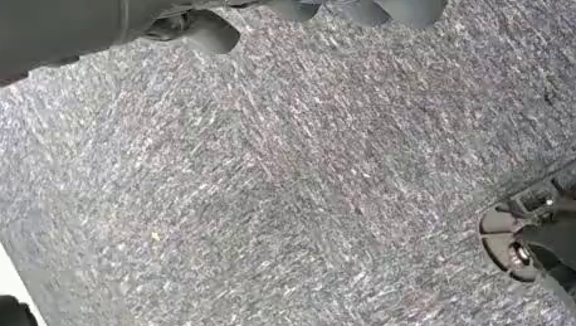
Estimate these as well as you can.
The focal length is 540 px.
Which has the larger depth value, the spot at pixel (468, 178) or the spot at pixel (42, 140)? Answer in a sentence.
=> That would be the spot at pixel (42, 140).
Work out how far the spot at pixel (294, 191) is from the camera's viewpoint. Answer in a sentence.
=> The camera is 718 millimetres from the spot at pixel (294, 191).
The spot at pixel (409, 125) is it farther from camera than the spot at pixel (209, 207)?
=> no
The spot at pixel (245, 232) closer than 400 millimetres to the lens?
=> no
Find the depth of the spot at pixel (327, 131). Tell me briefly.
=> Looks like 668 millimetres.
